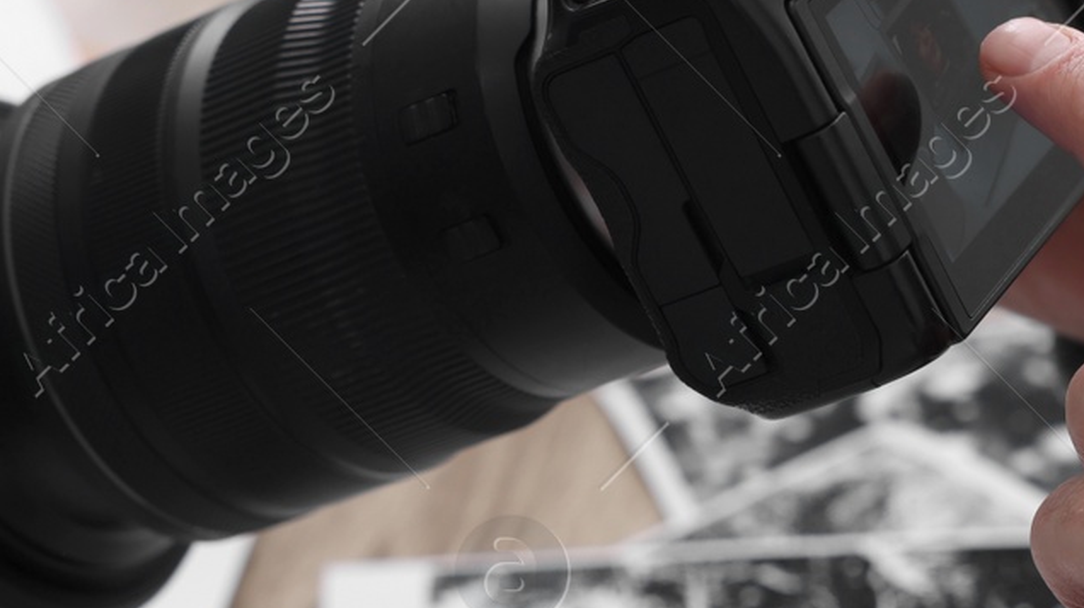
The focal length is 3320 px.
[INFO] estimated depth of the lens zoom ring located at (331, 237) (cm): 60.5
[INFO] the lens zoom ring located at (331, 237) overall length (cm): 8.8
